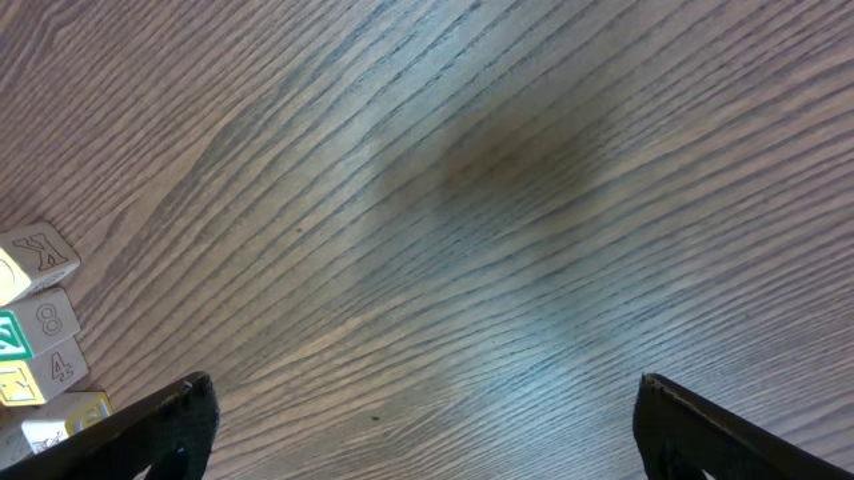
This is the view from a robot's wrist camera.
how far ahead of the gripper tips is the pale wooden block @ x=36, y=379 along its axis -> That'd be 11.7 cm.
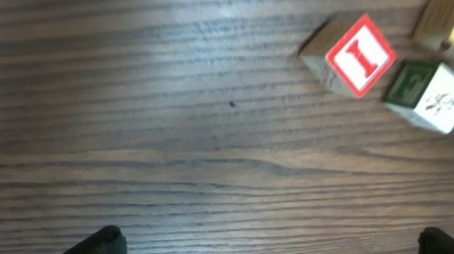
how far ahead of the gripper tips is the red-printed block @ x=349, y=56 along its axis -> That'd be 10.3 cm.
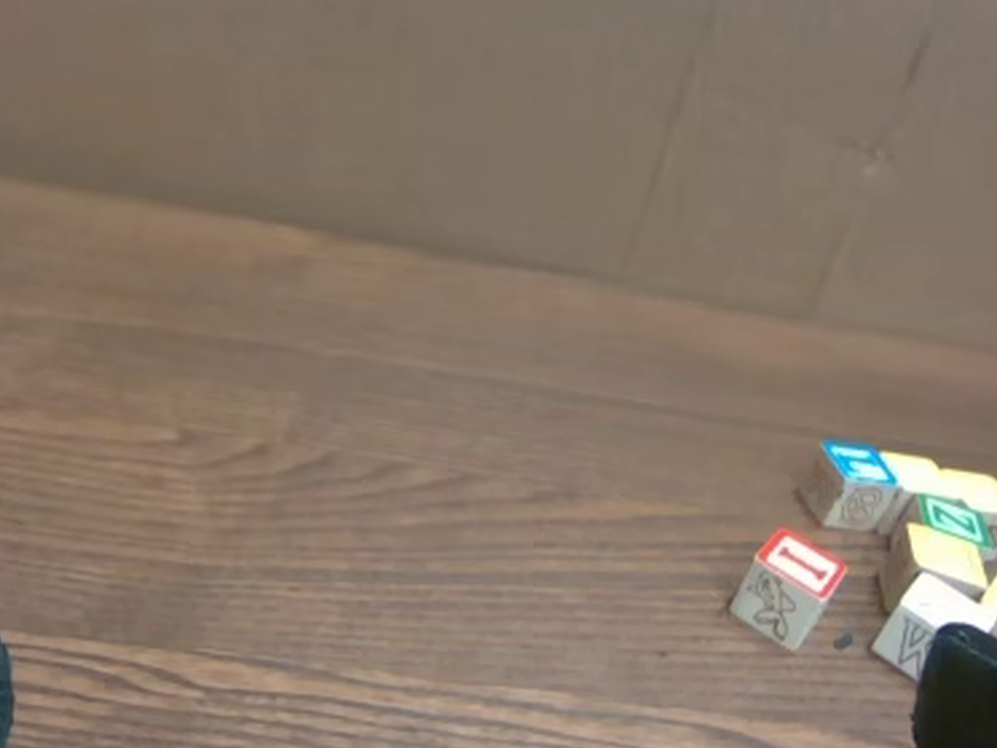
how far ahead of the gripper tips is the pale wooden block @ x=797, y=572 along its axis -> That'd be 19.9 cm.
